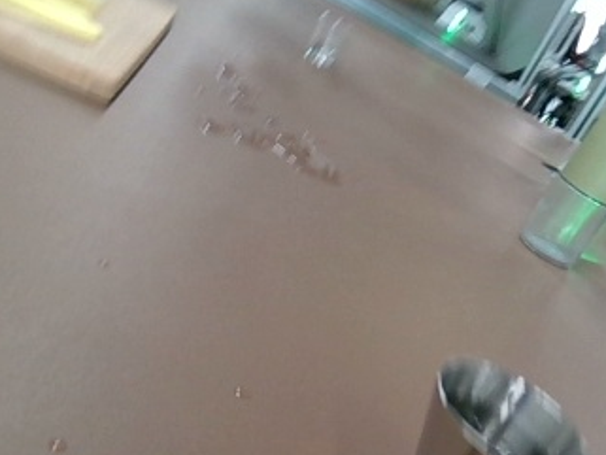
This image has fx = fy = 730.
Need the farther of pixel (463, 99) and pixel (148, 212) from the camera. Pixel (463, 99)
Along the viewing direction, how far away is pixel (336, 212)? Approx. 604mm
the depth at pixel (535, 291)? Approx. 667mm
